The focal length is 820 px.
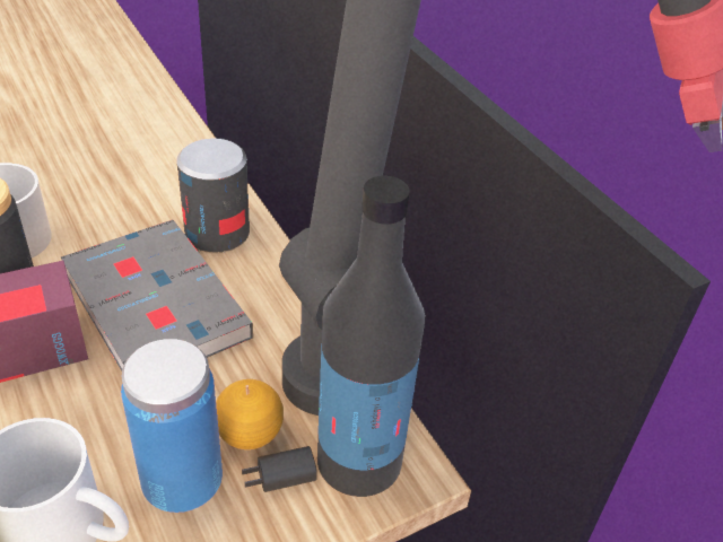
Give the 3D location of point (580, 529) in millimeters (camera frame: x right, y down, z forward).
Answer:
(244, 288, 919)

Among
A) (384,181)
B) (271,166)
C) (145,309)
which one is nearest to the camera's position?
(384,181)

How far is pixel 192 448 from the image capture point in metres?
0.629

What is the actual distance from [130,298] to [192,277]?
6.7 cm

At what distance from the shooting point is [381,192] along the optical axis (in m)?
0.528

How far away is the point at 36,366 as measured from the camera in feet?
2.552

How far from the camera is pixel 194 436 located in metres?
0.622

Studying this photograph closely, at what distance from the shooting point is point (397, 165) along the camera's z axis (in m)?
1.050

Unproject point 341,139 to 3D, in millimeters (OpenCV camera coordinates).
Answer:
(-14, -95, 592)

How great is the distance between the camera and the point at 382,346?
58.0 centimetres

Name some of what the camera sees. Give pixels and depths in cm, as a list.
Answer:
- box [1,328]: 73.2 cm
- jar [173,424]: 60.0 cm
- mug [35,478]: 68.3 cm

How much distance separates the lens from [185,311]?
32.47 inches

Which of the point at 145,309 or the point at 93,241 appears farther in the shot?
the point at 93,241

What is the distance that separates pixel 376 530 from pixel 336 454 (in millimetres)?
73

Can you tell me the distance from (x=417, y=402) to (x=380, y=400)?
23.78 inches

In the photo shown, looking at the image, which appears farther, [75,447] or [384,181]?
[75,447]

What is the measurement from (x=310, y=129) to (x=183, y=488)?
28.71 inches

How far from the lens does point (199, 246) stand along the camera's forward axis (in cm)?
91.8
